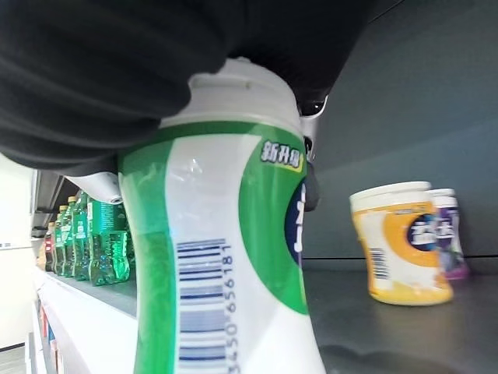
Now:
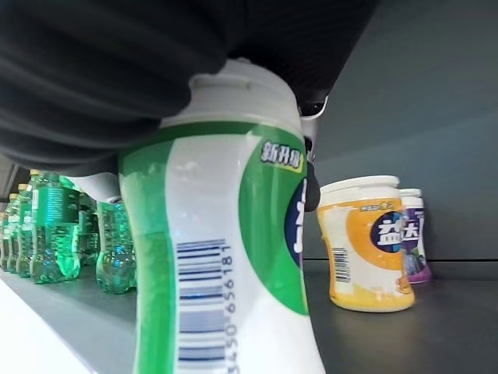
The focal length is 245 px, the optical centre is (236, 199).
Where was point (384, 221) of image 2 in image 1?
[418, 223]
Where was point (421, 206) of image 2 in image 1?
[454, 205]
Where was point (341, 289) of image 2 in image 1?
[381, 285]
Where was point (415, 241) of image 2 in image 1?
[451, 239]
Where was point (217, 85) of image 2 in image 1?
moved
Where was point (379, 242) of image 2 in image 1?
[414, 242]
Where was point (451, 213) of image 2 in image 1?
[487, 210]
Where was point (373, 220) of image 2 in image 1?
[407, 223]
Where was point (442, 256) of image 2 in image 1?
[480, 252]
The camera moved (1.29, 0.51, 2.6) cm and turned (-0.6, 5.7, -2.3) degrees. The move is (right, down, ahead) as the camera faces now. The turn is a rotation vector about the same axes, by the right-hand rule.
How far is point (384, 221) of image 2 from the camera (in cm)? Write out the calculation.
Same point in image 1: (418, 223)
Lens distortion: small
Without the rotation = (418, 223) rotated by (0.6, -5.7, 2.3) degrees = (382, 225)
Disparity in y = 225 − 221 = 4 px, too small to triangulate
Depth by eye ≈ 19.5 cm
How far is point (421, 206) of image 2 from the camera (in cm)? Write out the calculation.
Same point in image 1: (454, 205)
Lens distortion: small
Without the rotation = (454, 205) rotated by (0.6, -5.7, 2.3) degrees = (413, 210)
Disparity in x = 413 − 421 = -8 px, too small to triangulate
Depth by eye ≈ 27.5 cm
